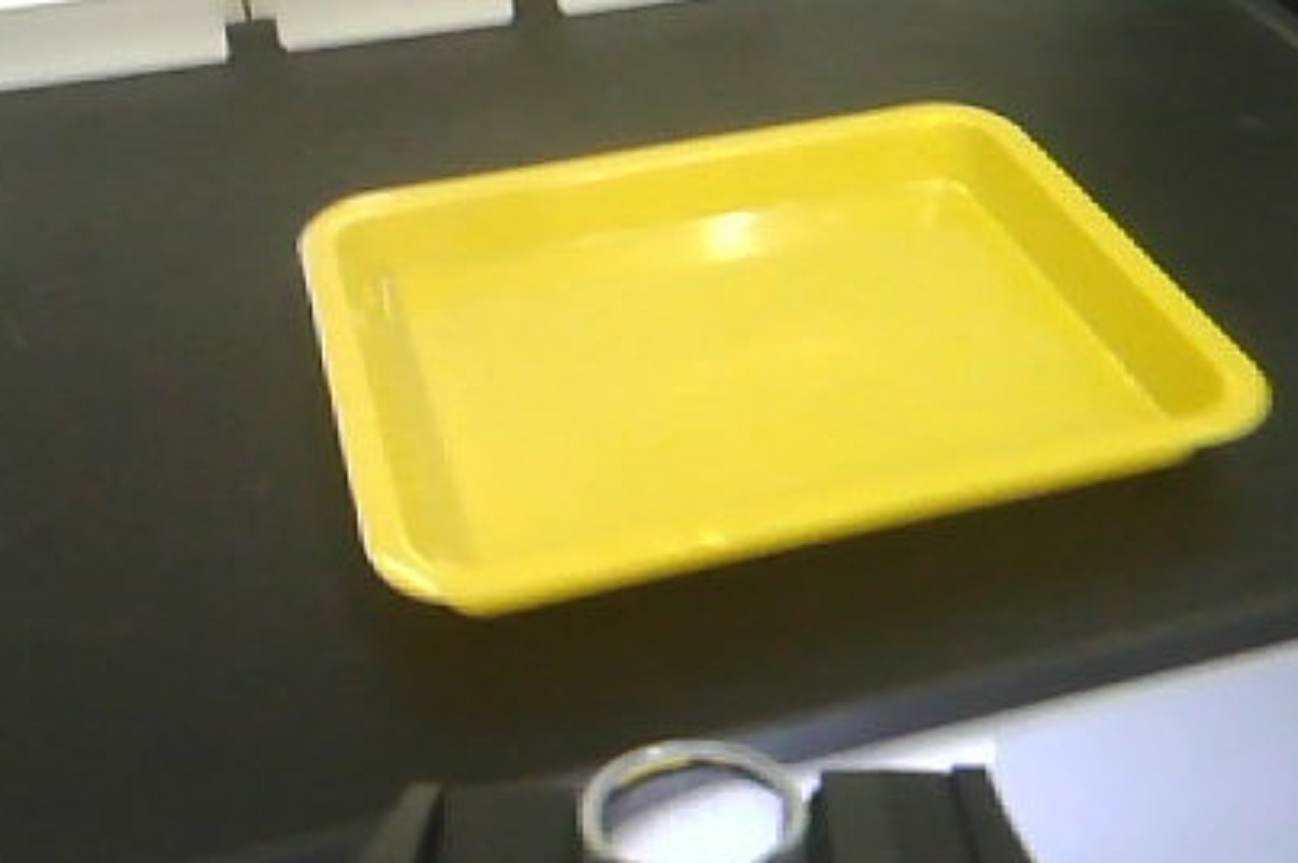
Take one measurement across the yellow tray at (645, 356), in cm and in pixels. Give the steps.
Actual span ≈ 33.2 cm
Endpoints: (341, 424), (1136, 247)
Span in the image = √((1136 - 341)² + (424 - 247)²) = 814 px
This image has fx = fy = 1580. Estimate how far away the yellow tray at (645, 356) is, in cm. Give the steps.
Depth = focal length · actual span / span in the image = 1580 · 33.2 / 814 = 64.4 cm
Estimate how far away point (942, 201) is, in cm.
75.4
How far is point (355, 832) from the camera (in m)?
0.485
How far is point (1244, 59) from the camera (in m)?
0.864
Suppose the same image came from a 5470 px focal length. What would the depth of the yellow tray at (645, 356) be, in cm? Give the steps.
Depth = focal length · actual span / span in the image = 5470 · 33.2 / 814 = 223.1 cm
